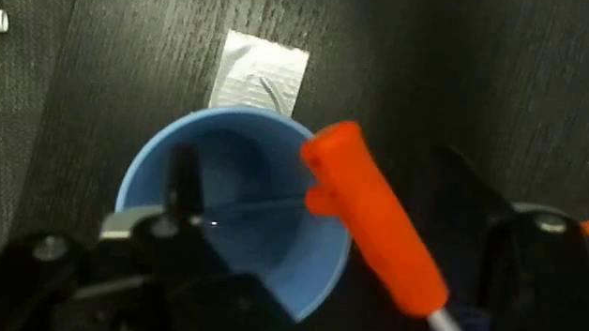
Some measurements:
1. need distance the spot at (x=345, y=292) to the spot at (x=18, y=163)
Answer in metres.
Roughly 1.087m.
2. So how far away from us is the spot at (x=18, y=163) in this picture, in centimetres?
Roughly 132.9cm.
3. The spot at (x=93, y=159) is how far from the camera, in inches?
Roughly 15.2in.
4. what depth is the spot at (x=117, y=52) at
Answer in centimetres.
Roughly 38.0cm.
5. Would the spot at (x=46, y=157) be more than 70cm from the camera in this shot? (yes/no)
No.
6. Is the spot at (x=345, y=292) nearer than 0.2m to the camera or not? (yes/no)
No.
